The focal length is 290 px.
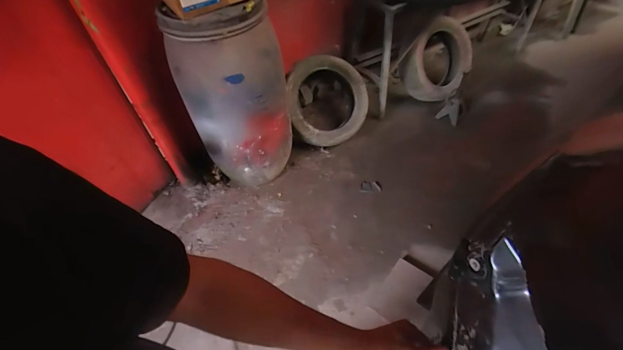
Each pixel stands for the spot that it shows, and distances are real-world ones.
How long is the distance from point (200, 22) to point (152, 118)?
0.548m

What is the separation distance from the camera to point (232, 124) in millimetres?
1284

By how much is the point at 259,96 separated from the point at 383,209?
0.905 m

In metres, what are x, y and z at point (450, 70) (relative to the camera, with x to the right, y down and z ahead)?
(1.097, -0.825, 2.317)

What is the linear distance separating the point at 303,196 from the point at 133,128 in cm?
91.7

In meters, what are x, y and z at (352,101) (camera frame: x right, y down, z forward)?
(0.277, -0.499, 1.976)

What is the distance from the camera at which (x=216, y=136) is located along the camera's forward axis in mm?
1333

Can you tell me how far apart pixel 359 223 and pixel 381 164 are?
18.15 inches

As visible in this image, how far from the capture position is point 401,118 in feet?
6.931

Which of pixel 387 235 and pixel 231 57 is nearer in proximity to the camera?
pixel 231 57

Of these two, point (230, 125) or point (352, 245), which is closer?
point (230, 125)

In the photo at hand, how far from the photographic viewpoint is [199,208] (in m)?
1.622

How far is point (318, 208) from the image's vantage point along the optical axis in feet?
5.340

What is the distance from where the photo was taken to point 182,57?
1.093 metres

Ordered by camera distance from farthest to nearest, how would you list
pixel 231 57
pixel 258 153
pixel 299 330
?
1. pixel 258 153
2. pixel 231 57
3. pixel 299 330

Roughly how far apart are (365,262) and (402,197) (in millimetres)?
495

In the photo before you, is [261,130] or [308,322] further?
[261,130]

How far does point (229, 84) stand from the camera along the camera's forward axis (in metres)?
1.146

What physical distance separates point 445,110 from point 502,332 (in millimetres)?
1892

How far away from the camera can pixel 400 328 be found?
0.443 meters

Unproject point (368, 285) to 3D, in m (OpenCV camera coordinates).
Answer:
(0.264, 0.511, 1.360)

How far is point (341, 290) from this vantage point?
1.375 metres

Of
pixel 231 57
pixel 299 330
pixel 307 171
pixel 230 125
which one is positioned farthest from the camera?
pixel 307 171
